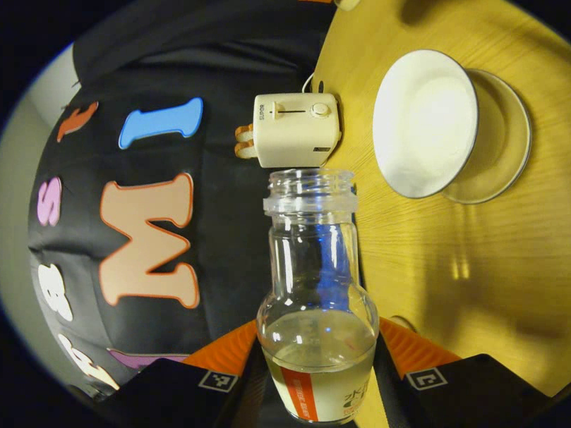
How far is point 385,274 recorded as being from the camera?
0.23 meters

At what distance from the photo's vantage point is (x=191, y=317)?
0.47 metres

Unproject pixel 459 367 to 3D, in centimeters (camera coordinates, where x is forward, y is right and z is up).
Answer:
(4.9, 6.7, -7.1)

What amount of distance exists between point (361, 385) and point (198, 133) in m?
0.63

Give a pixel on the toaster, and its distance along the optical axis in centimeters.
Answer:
[294, 130], 35.9 centimeters

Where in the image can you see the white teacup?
(425, 125)

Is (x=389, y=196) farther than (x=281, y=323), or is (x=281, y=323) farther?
(x=389, y=196)

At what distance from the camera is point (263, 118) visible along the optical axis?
0.35 meters

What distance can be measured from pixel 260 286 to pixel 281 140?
369 mm

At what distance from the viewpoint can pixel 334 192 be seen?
89 mm

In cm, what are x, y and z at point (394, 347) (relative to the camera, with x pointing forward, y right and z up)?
(8.5, 5.2, -7.7)

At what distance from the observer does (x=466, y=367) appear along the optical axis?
0.156ft

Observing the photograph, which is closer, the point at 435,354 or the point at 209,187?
the point at 435,354

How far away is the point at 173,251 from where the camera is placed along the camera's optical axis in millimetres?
491

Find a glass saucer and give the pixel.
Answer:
[506, 149]

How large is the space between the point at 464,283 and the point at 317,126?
340mm

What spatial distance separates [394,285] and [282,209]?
19.1cm

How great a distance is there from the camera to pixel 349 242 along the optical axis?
0.09 metres

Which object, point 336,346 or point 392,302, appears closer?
point 336,346

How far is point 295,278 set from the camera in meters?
0.09
